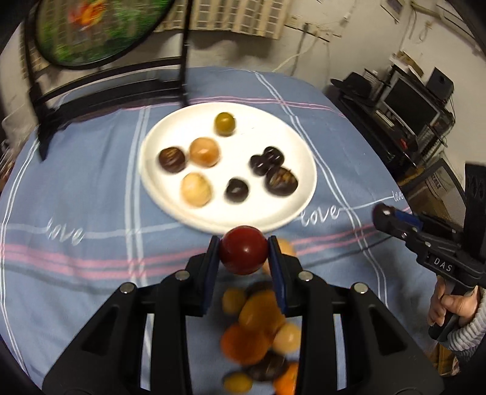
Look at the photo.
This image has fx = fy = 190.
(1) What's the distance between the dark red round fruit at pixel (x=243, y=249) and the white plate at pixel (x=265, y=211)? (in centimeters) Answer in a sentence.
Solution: Taking depth into account, the dark red round fruit at pixel (x=243, y=249) and the white plate at pixel (x=265, y=211) are 13.9 cm apart.
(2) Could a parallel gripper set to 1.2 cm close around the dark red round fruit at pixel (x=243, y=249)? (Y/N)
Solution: N.
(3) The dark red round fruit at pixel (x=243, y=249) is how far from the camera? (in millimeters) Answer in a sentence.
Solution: In this image, the depth of the dark red round fruit at pixel (x=243, y=249) is roughly 104 mm.
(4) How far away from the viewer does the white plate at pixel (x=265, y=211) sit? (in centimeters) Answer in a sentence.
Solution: The camera sees the white plate at pixel (x=265, y=211) at a depth of 23.9 cm.
